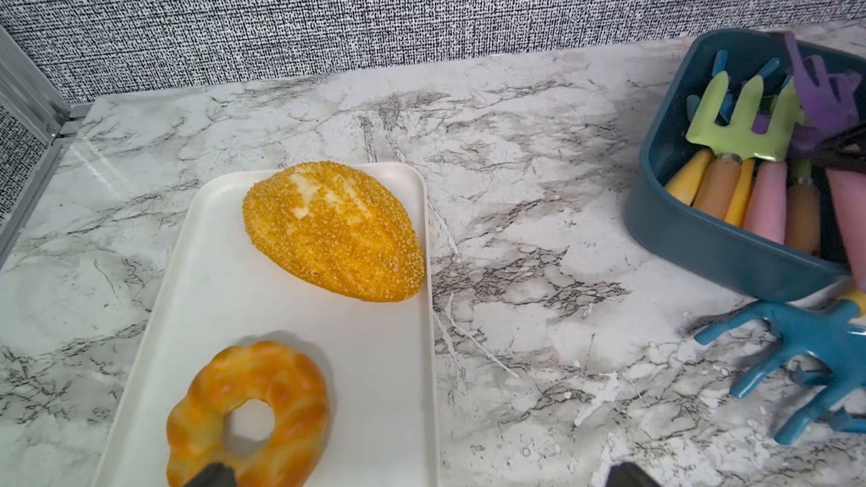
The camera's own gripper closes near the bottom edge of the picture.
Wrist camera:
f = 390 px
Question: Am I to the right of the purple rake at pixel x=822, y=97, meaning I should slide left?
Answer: no

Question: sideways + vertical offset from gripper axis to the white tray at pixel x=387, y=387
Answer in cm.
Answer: 1.8 cm to the left; 11.0 cm down

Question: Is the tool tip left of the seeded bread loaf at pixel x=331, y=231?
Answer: no

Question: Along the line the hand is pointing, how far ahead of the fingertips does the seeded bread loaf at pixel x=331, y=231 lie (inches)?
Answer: 7.8 in

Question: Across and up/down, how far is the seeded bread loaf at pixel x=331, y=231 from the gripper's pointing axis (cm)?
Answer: 5.8 cm to the left; 2.3 cm down

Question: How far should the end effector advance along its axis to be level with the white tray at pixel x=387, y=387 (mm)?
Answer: 144 mm

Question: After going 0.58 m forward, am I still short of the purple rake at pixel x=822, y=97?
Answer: no

